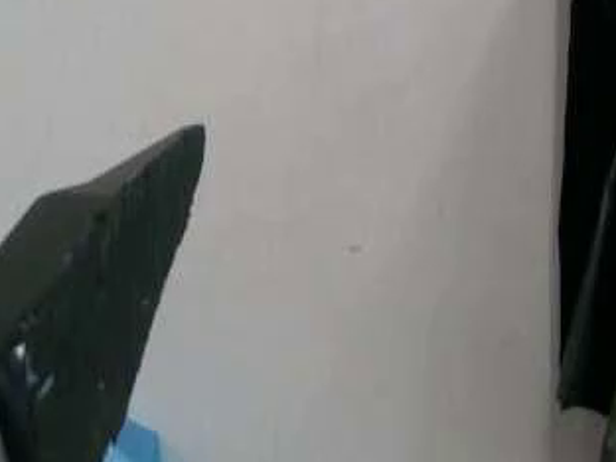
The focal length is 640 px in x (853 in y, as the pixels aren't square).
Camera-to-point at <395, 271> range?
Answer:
I'd say 48.6 cm.
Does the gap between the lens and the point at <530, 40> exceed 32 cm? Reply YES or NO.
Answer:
YES.
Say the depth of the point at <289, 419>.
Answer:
Looks like 51.7 cm.
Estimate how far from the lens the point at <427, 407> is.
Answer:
Close to 50.9 cm.
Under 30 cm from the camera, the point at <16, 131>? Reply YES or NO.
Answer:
NO.
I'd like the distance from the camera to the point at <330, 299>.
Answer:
Its depth is about 49.3 cm.
